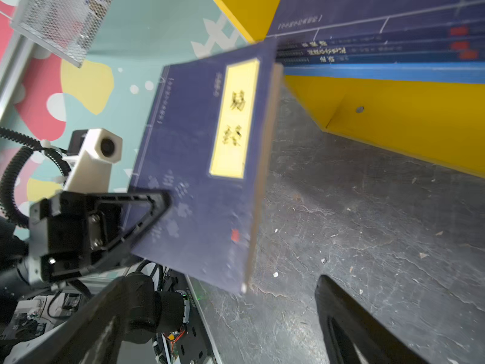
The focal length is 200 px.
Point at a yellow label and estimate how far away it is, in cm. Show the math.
Pixel: (234, 123)
Endpoints: (226, 176), (243, 62)
Apparent size = √((243 − 226)² + (176 − 62)²) = 115 px
True size ≈ 9.5 cm
Depth = focal length × true size ÷ apparent size = 200 × 9.5 ÷ 115 = 16.5 cm
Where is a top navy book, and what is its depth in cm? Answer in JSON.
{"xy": [313, 19], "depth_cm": 16.6}
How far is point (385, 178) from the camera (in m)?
0.24
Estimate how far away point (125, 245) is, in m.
0.18
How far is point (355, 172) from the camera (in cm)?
26.7
